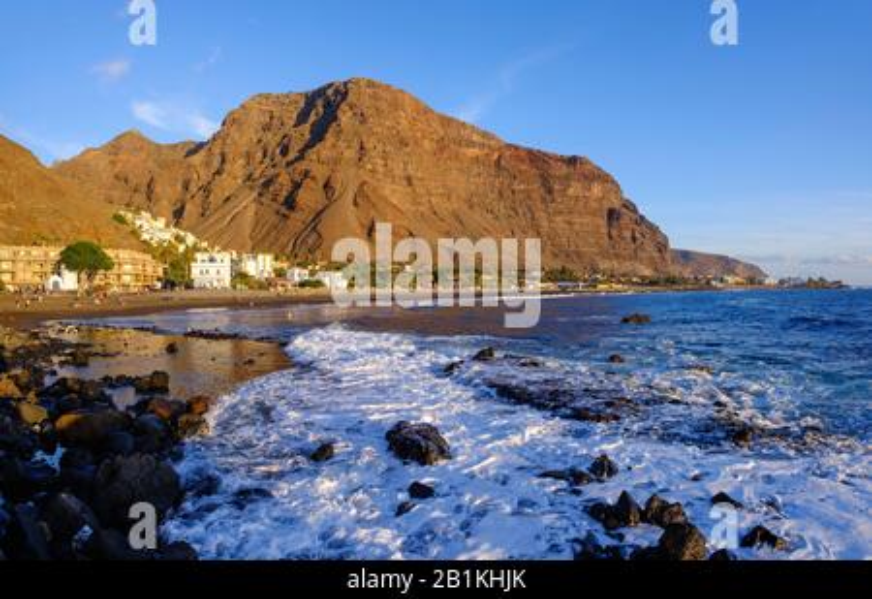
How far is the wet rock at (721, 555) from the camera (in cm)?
802.7
